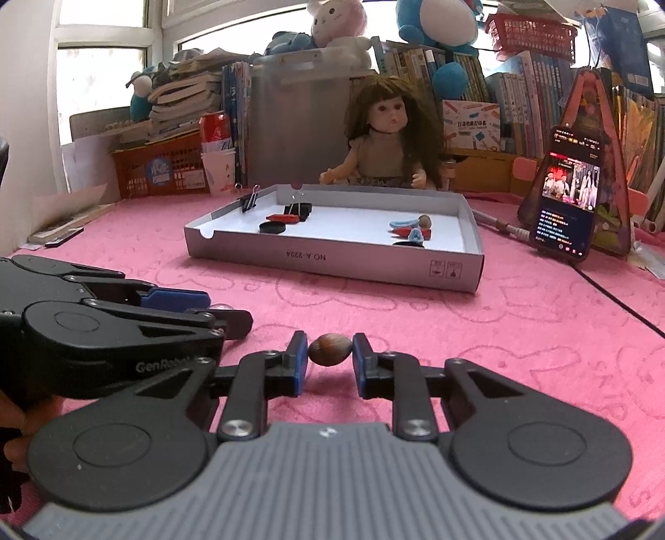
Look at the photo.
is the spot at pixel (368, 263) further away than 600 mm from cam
no

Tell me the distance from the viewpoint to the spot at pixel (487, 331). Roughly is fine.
The estimated depth of the spot at pixel (487, 331) from the camera is 197 mm.

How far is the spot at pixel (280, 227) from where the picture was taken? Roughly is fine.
Seen from the camera, the spot at pixel (280, 227) lies at a depth of 379 mm.

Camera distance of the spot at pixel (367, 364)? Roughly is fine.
The spot at pixel (367, 364) has a depth from the camera of 106 mm.

